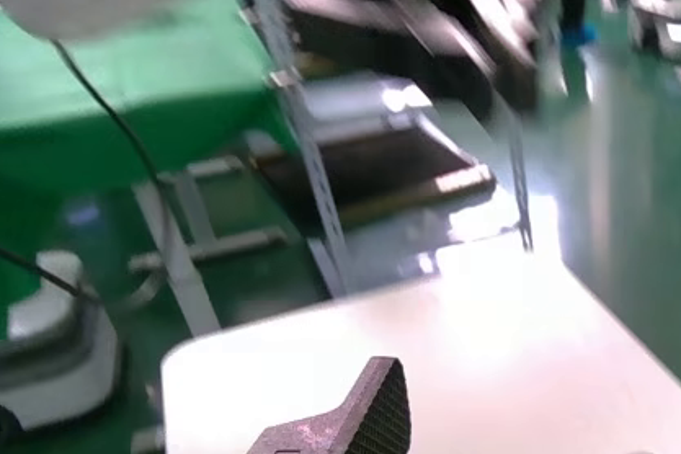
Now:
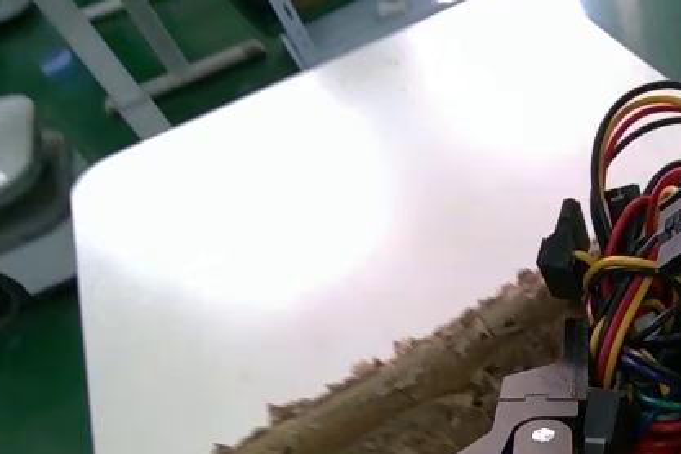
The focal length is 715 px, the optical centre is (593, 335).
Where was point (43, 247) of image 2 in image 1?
[51, 387]
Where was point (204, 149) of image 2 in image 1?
[276, 346]
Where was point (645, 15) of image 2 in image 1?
[620, 260]
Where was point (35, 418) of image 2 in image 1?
out of view
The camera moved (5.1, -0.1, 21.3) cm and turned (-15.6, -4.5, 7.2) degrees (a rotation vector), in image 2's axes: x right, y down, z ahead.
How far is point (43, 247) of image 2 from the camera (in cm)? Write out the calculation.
Match in image 1: (51, 387)
Lens distortion: too large to triangulate
Estimated depth ≈ 150.1 cm
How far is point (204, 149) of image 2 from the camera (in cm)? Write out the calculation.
Match in image 1: (276, 346)
Lens distortion: small
Corrected for the turn = (276, 346) rotated by (15.6, 4.5, -7.2) degrees = (326, 187)
Disparity in x = 326 - 204 = 122 px
Pixels from centre = 326 - 593 = -267 px
Depth = (focal length × move right - pixels from centre × move ahead) / disparity = (715 × 5.1 - (-267) × 21.3) / 122 = (3646.5 - (-5687.1)) / 122 = 9333.6 / 122 = 76.5 cm
